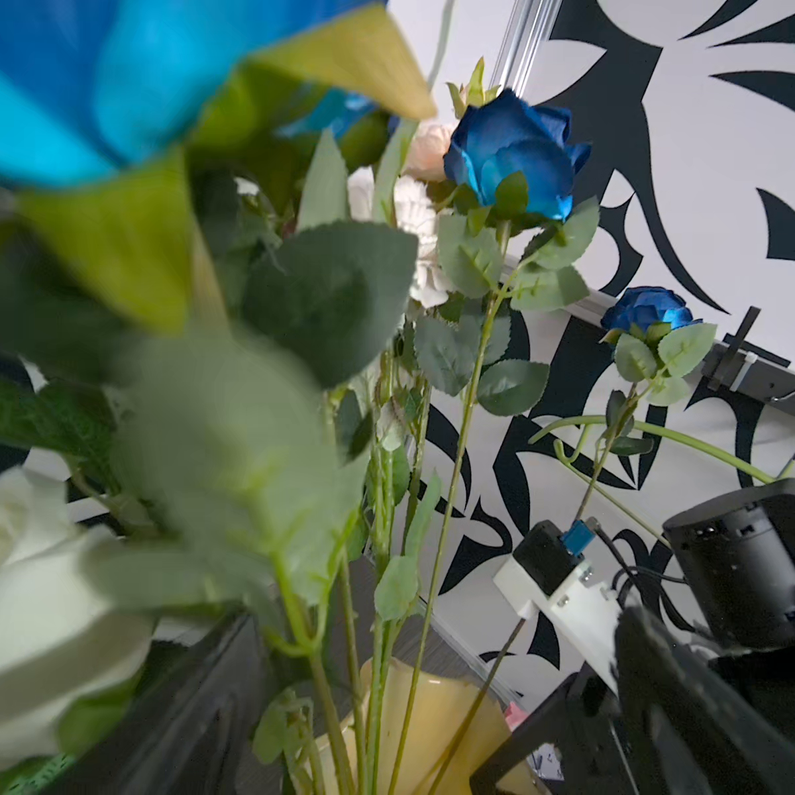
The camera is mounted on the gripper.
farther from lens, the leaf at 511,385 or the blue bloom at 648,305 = The blue bloom.
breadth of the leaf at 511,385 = 3.4 cm.
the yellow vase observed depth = 27.8 cm.
